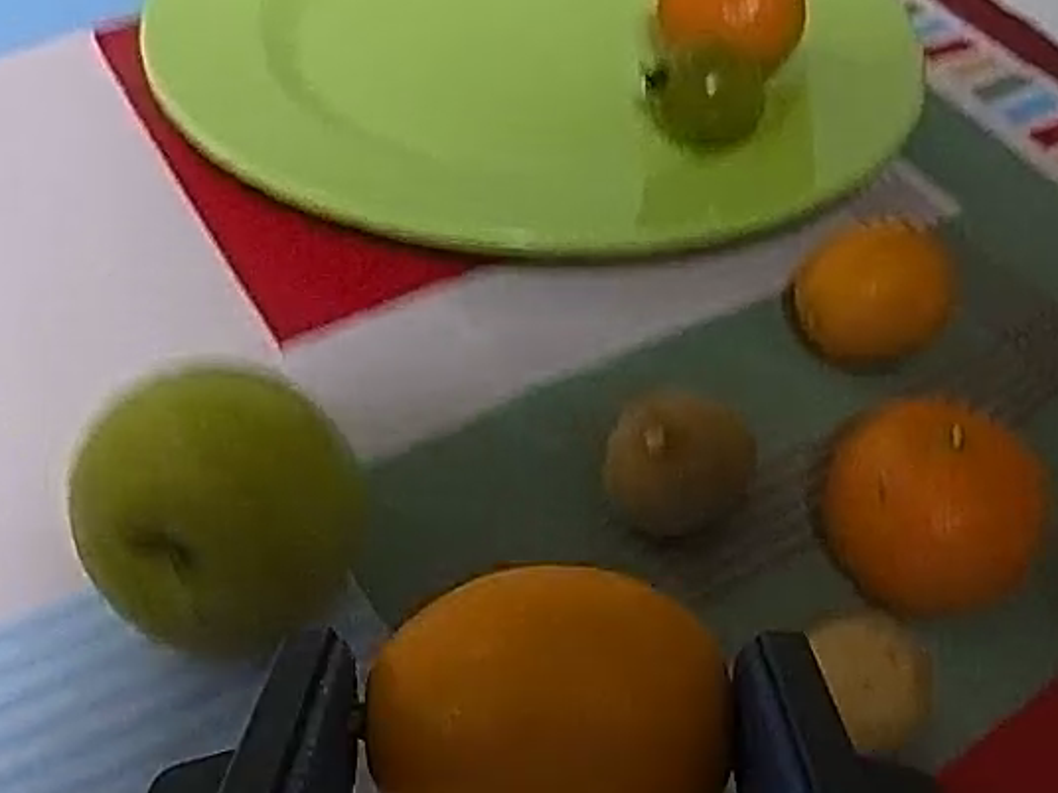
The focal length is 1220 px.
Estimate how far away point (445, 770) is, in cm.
10.5
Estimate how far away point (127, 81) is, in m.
0.327
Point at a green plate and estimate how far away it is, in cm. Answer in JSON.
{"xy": [409, 42], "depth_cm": 33.8}
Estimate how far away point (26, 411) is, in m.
0.240
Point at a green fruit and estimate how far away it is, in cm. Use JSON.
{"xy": [212, 496], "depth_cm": 17.9}
